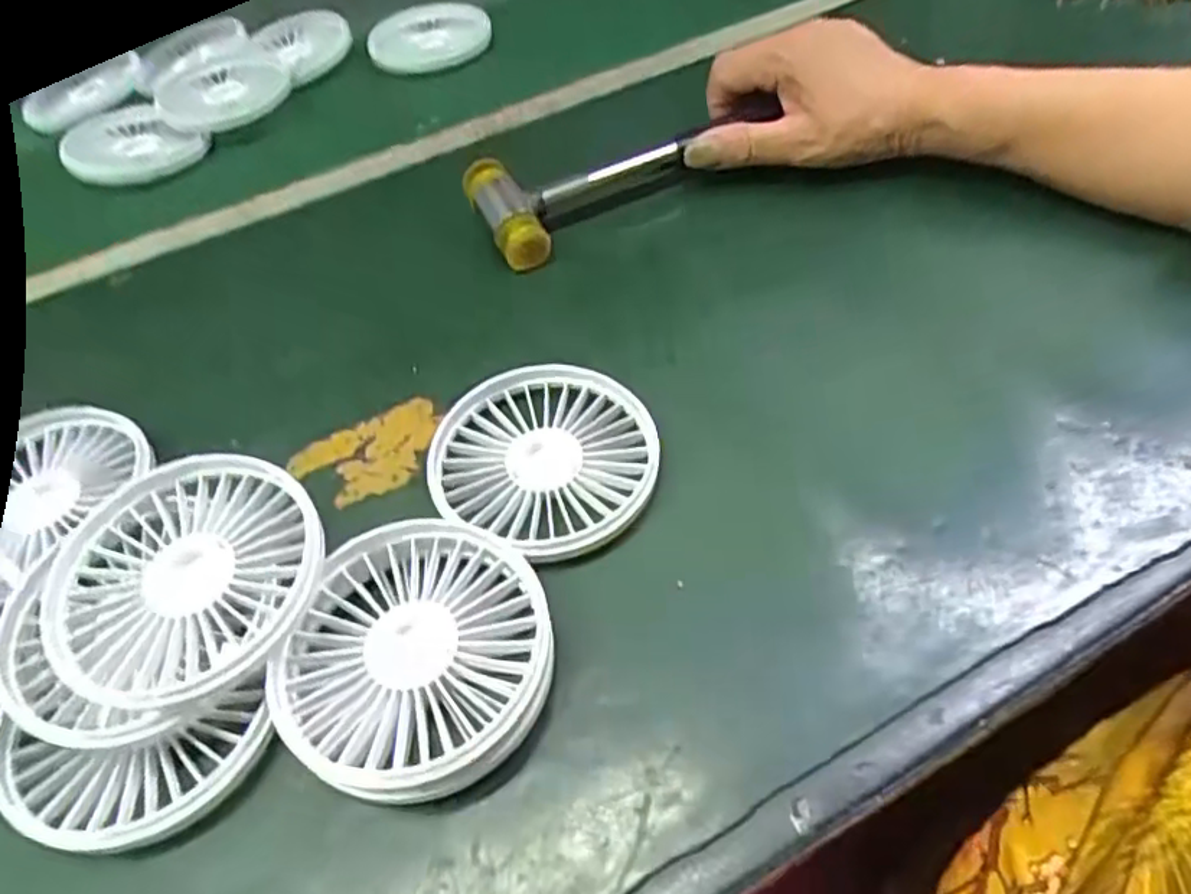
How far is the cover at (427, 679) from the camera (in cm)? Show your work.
Endpoints: (267, 663), (553, 661)
Real size ≈ 9.3 cm
Apparent size = √((553 − 267)² + (663 − 661)²) = 286 px
Focal length ≈ 810 px
Depth = focal length × real size / apparent size = 810 × 9.3 / 286 = 26.3 cm
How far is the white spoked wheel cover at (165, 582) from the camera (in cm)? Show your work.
Endpoints: (47, 580), (317, 580)
Real size ≈ 9.0 cm
Apparent size = 317 − 47 = 270 px
Depth = focal length × real size / apparent size = 810 × 9.0 / 270 = 27.0 cm
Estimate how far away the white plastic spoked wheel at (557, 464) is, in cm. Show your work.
Endpoints: (425, 464), (660, 464)
Real size ≈ 9.3 cm
Apparent size = 660 − 425 = 235 px
Depth = focal length × real size / apparent size = 810 × 9.3 / 235 = 32.1 cm
